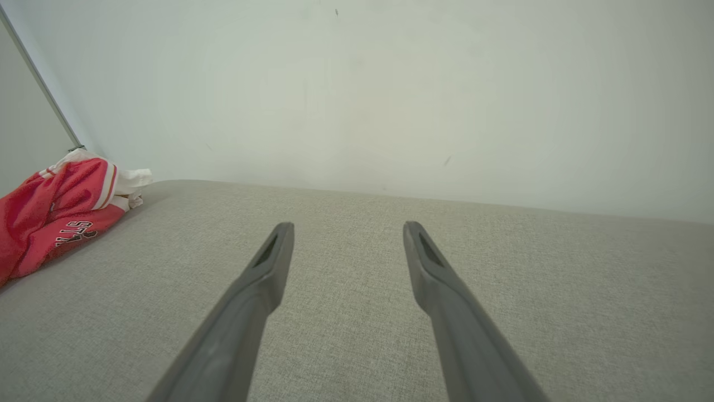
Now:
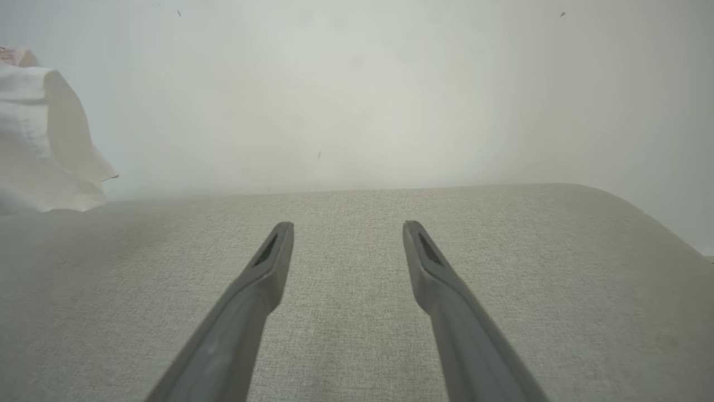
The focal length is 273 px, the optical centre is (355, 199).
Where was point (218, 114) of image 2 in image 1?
[353, 112]
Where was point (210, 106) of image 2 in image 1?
[347, 104]
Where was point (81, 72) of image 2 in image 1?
[237, 65]
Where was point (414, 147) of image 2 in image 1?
[563, 163]
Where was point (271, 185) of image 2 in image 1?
[389, 186]
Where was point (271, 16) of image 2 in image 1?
[429, 14]
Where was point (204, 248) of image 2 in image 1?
[359, 246]
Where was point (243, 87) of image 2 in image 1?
[384, 86]
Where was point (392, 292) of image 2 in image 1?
[595, 341]
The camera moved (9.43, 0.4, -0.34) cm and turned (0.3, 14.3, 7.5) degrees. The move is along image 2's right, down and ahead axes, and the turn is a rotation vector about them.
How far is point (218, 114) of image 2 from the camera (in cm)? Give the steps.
In image 1: (353, 112)
Lens distortion: small
With the camera's turn undone = (353, 112) rotated by (-0.3, -14.3, -7.5) degrees = (272, 116)
Shift in x = 272 - 218 = 54 px
Pixels from centre = 272 - 355 = -83 px
Depth = (focal length * move right - pixels from centre * move ahead) / shift = (273 * 9.43 - (-83) * (-0.34)) / 54 = (2574.39 - 28.22) / 54 = 2546.17 / 54 = 47.2 cm
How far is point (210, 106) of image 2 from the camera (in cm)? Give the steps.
In image 1: (347, 104)
Lens distortion: small
With the camera's turn undone = (347, 104) rotated by (-0.3, -14.3, -7.5) degrees = (264, 108)
Shift in x = 264 - 210 = 54 px
Pixels from centre = 264 - 355 = -91 px
Depth = (focal length * move right - pixels from centre * move ahead) / shift = (273 * 9.43 - (-91) * (-0.34)) / 54 = (2574.39 - 30.94) / 54 = 2543.45 / 54 = 47.1 cm
